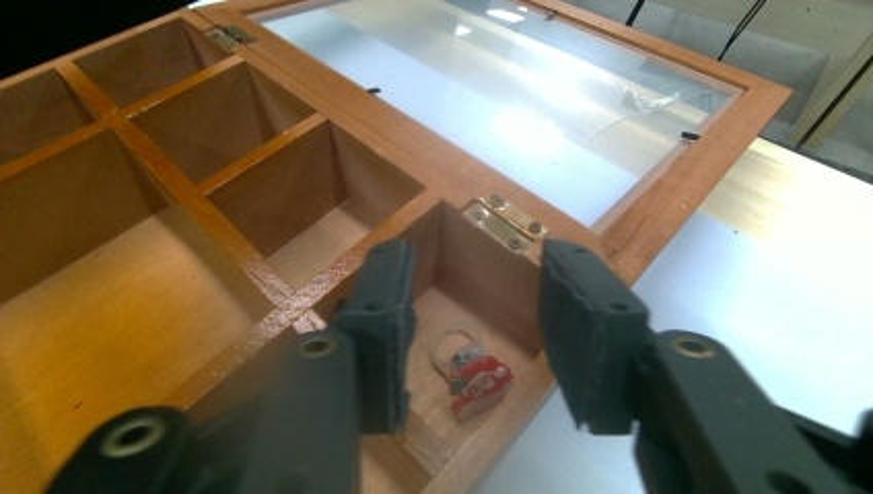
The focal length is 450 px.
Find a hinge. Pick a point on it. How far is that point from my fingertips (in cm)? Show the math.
Where the fingertips would meet: at (471, 272), depth ≈ 11.2 cm
Hinge: at (493, 213), depth ≈ 14.9 cm
Forward = object depth − fingertip depth = 14.9 − 11.2 = 3.7 cm
Right of the fingertips ≈ 1.0 cm
Down from the fingertips ≈ -1.8 cm
Straight-line distance = √(forward² + right² + down²) = √(3.7² + 1.0² + (-1.8)²) = 4.2 cm
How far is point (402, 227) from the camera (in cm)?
14.5
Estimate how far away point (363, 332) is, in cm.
7.3
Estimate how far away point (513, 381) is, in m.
0.161
